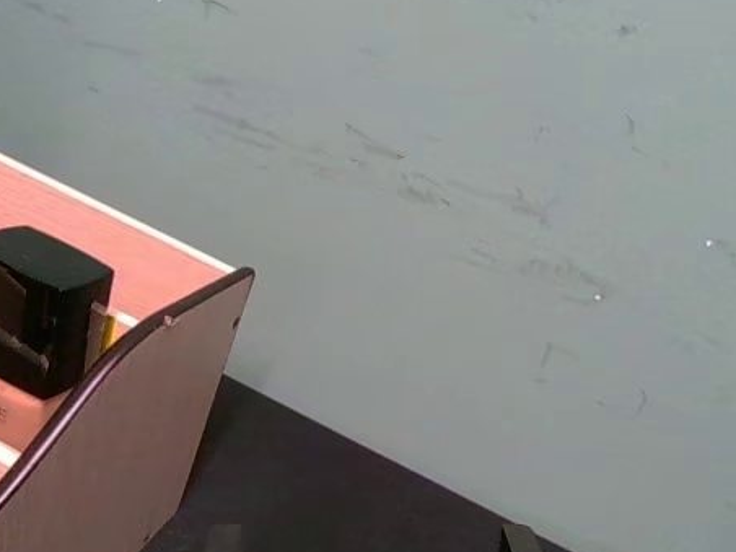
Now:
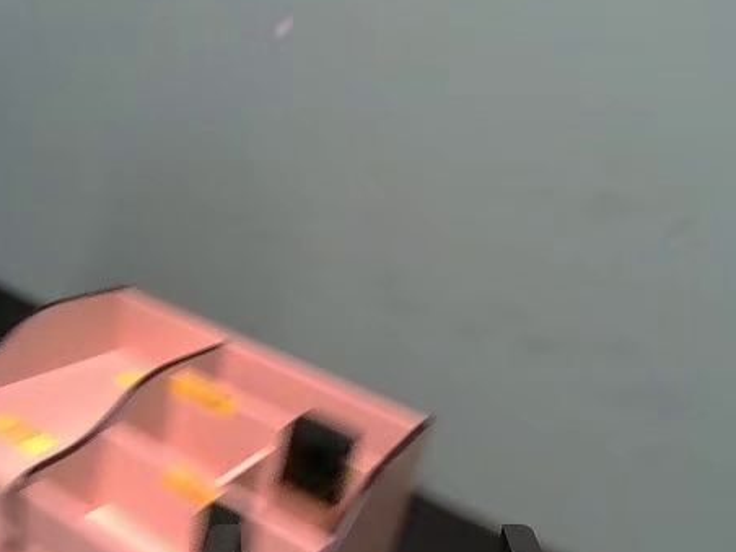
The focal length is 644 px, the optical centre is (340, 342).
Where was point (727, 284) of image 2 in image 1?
[678, 116]
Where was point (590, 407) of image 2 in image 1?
[480, 283]
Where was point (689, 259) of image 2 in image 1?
[634, 78]
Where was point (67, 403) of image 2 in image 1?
out of view
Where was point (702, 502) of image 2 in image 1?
[603, 409]
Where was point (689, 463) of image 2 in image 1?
[594, 359]
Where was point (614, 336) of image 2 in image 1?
[522, 184]
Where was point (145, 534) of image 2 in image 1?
out of view
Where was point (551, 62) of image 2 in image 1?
out of view
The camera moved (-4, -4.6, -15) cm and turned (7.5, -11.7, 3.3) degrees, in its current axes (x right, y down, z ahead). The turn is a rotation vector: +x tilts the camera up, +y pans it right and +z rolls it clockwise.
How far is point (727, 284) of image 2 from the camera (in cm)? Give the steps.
Match in image 1: (678, 116)
Lens distortion: small
With the camera's turn undone = (678, 116) rotated by (-7.5, 11.7, -3.3) degrees = (836, 158)
Shift in y = 158 - 284 = -126 px
Pixels from centre = 158 - 342 = -184 px
Depth = (focal length * move down - pixels from centre * move ahead) / shift = (644 * (-4.6) - (-184) * (-15)) / (-126) = (-2962.4 - 2760) / (-126) = -5722.4 / (-126) = 45.4 cm
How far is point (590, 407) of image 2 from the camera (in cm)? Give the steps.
Match in image 1: (480, 283)
Lens distortion: small
With the camera's turn undone = (480, 283) rotated by (-7.5, 11.7, -3.3) degrees = (624, 354)
Shift in y = 354 - 407 = -53 px
Pixels from centre = 354 - 342 = 12 px
Depth = (focal length * move down - pixels from centre * move ahead) / shift = (644 * (-4.6) - 12 * (-15)) / (-53) = (-2962.4 - (-180)) / (-53) = -2782.4 / (-53) = 52.5 cm
